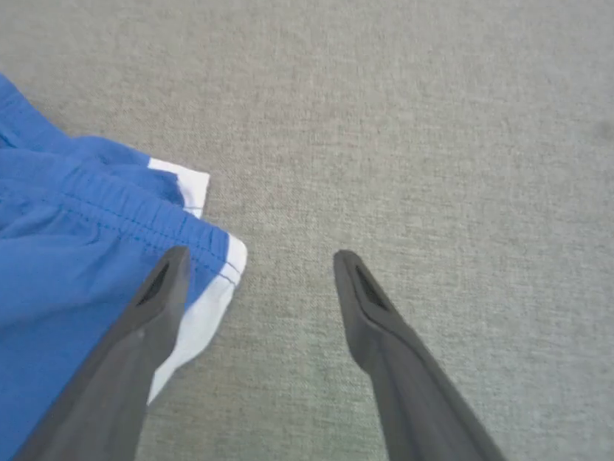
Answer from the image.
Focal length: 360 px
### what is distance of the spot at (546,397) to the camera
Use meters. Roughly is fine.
approximately 0.15m

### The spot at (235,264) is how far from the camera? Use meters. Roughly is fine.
approximately 0.13m

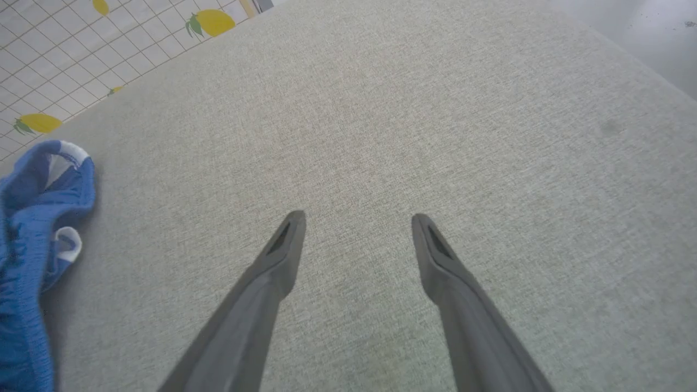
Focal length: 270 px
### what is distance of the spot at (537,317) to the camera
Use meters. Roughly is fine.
approximately 0.11m

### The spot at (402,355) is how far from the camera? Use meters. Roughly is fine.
approximately 0.12m

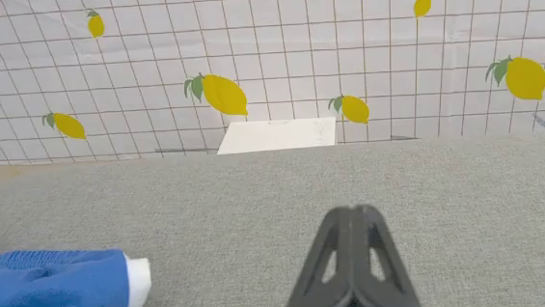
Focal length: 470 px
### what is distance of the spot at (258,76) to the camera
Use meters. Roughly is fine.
approximately 0.93m

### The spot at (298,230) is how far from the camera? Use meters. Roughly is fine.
approximately 0.33m

